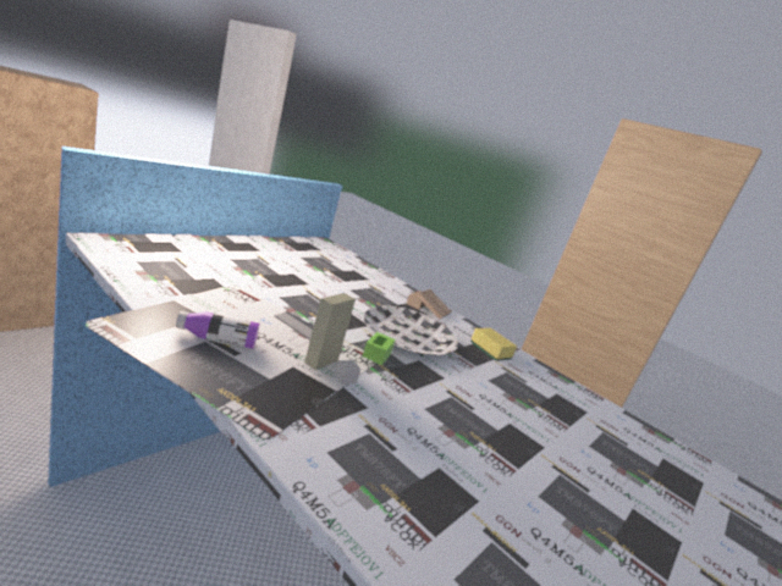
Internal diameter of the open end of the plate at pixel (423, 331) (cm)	21.8
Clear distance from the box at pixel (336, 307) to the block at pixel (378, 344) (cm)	5.8
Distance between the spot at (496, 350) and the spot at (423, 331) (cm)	17.4
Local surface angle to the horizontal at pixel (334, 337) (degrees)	90
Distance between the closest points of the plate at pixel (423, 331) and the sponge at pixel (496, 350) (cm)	5.9
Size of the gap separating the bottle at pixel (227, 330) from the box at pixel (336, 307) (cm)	9.0
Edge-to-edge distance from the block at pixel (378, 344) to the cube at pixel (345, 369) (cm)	7.6
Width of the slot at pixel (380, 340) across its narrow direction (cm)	2.1
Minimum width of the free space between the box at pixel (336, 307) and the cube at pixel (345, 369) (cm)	2.6
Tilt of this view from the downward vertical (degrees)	70
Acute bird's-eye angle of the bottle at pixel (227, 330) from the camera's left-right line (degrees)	6
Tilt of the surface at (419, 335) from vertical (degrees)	90
